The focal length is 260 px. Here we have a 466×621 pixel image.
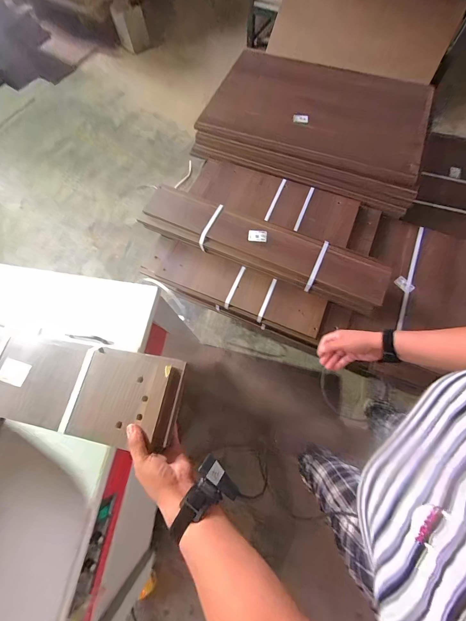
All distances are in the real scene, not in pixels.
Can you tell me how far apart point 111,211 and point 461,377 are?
177.5 cm

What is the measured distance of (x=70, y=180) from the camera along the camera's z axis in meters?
1.72

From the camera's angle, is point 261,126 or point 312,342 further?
point 261,126

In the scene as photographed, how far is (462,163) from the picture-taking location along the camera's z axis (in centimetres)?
114.0

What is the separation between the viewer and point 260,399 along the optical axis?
1.22 metres

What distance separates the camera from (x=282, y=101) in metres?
1.02

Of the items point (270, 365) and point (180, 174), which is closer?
point (270, 365)

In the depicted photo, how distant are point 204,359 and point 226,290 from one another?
360 mm

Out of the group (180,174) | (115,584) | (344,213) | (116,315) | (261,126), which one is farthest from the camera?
(180,174)

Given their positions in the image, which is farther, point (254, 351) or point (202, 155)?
point (254, 351)

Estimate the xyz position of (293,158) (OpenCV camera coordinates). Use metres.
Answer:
(0.247, -0.619, 0.995)

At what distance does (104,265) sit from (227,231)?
0.93 meters

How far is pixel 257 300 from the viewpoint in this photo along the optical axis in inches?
40.74

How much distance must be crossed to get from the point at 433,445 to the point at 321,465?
51.0cm

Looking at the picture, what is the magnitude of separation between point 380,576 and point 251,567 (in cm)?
19.4

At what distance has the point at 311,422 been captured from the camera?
1.17m

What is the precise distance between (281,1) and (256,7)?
0.23 meters

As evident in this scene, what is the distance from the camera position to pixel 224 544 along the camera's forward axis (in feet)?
1.12

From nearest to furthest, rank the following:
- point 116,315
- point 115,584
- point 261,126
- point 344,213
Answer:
point 116,315 < point 115,584 < point 344,213 < point 261,126

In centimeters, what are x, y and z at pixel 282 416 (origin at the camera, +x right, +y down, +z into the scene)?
(23.0, 48.1, 119.5)

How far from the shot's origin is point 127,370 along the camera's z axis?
0.49 m

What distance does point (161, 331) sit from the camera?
79.2 cm

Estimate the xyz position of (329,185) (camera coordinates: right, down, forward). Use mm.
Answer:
(385, -502, 977)
